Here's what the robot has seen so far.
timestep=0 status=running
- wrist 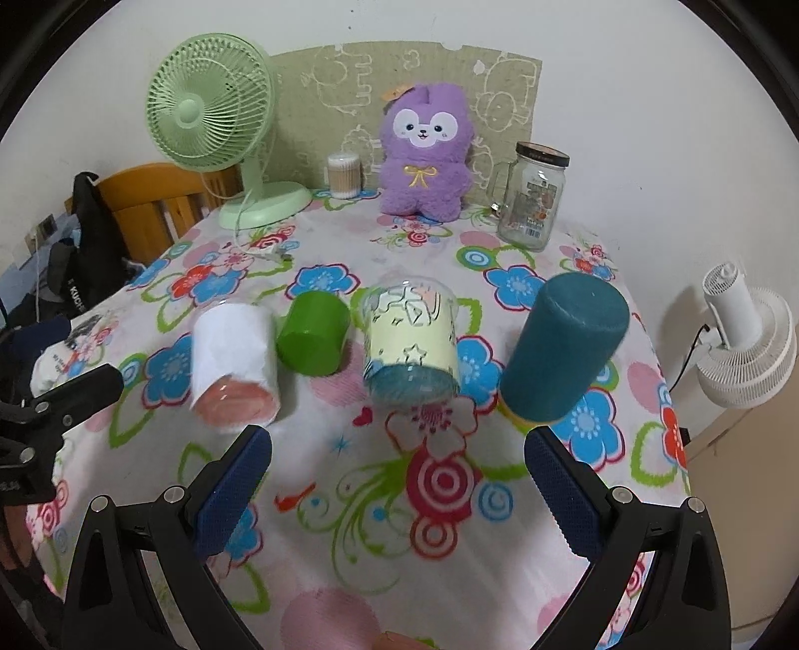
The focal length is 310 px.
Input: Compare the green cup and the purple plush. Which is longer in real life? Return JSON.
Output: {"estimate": "purple plush"}
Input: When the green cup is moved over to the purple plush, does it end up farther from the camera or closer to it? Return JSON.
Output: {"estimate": "farther"}
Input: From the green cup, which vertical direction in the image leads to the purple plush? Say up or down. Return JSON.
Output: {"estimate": "up"}
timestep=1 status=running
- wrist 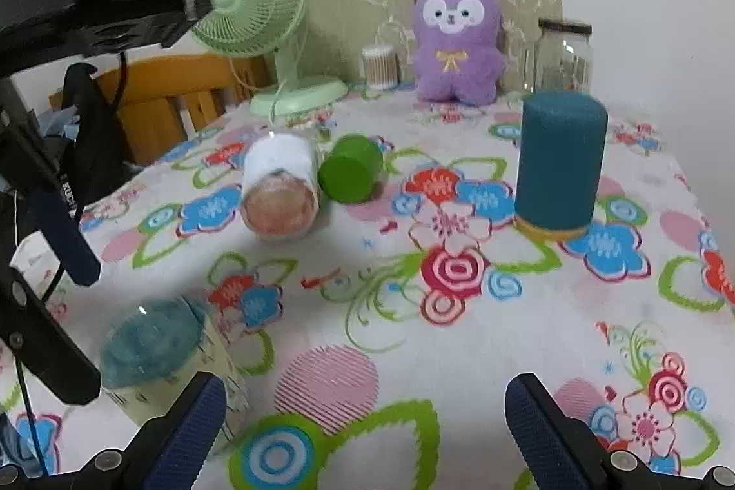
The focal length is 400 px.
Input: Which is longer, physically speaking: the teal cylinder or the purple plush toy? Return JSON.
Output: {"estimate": "purple plush toy"}
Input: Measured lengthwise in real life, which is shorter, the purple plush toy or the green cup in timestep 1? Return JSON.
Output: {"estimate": "green cup"}
